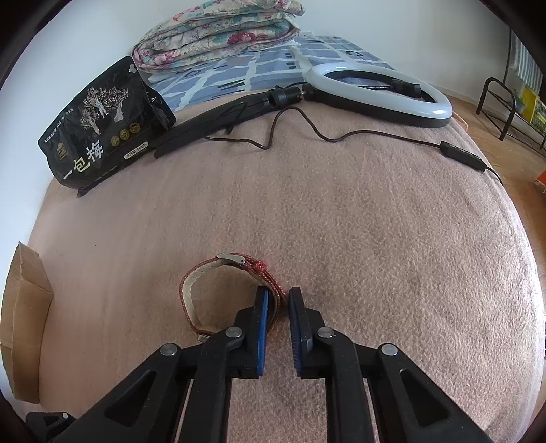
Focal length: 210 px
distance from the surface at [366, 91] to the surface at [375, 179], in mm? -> ~132 millimeters.
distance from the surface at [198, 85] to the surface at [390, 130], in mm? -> ~506 millimeters.
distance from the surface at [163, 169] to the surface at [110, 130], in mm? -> ~122 millimeters.
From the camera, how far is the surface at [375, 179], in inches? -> ~6.4 inches.
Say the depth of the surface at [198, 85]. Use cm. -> ~43.3 centimeters.
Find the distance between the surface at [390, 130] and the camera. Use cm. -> ~19.5 centimeters.
